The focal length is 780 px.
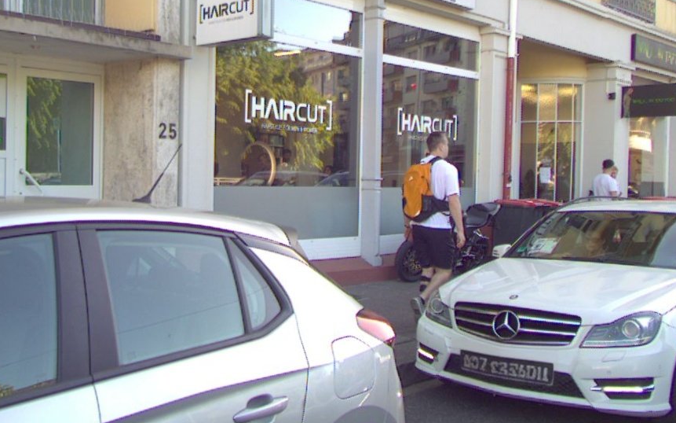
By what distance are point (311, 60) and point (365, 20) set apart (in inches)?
245

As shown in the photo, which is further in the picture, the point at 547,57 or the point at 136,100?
the point at 547,57

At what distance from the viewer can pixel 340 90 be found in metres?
10.3

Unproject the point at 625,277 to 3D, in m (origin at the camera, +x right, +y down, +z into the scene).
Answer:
(1.86, 0.42, 5.63)

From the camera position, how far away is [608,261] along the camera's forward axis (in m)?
6.05

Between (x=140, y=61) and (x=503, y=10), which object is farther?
(x=503, y=10)

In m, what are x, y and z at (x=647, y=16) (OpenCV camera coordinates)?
(6.02, -3.78, 16.80)

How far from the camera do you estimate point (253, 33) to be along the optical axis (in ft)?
23.9

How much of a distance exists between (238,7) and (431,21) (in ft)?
15.6

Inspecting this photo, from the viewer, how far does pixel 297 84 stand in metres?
16.1

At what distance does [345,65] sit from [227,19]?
9.87 ft

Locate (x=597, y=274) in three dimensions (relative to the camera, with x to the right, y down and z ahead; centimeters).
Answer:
(171, 40, 569)

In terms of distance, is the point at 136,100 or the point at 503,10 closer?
the point at 136,100

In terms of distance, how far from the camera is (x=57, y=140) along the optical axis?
339 inches

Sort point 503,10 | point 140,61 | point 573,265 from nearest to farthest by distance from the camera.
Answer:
point 573,265 → point 140,61 → point 503,10

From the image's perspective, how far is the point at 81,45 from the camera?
701 centimetres

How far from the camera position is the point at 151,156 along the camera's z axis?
753 centimetres

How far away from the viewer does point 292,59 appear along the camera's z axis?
16.0 m

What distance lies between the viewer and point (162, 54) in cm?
748

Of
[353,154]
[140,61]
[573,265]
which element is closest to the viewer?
[573,265]

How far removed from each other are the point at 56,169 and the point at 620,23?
11.8 m

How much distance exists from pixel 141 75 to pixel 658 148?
15.0m

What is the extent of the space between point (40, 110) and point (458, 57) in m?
6.41
